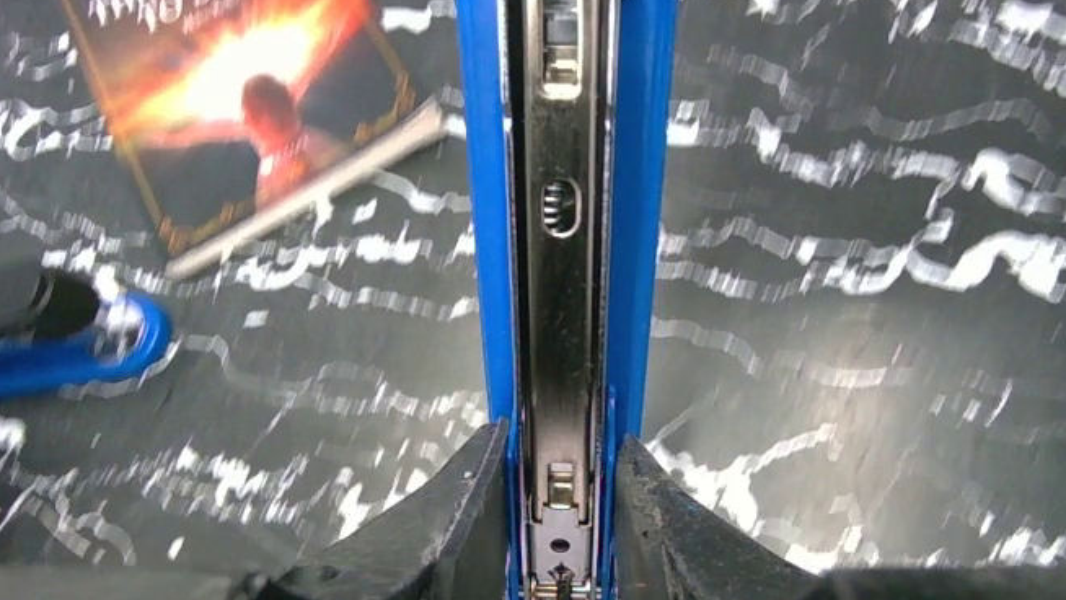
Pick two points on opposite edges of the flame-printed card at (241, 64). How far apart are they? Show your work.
Physical size ≈ 14.4 cm
Edges: (107, 119), (376, 10)
Apparent size = √((376 - 107)² + (119 - 10)²) = 290 px
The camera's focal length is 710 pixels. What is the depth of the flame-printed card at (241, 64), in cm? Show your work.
Depth = focal length · physical size / apparent size = 710 · 14.4 / 290 = 35.3 cm
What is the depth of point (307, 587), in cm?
6.8
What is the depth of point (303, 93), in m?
0.334
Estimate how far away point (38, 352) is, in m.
0.306
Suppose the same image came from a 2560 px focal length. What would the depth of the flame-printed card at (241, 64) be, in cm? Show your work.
Depth = focal length · physical size / apparent size = 2560 · 14.4 / 290 = 127.1 cm
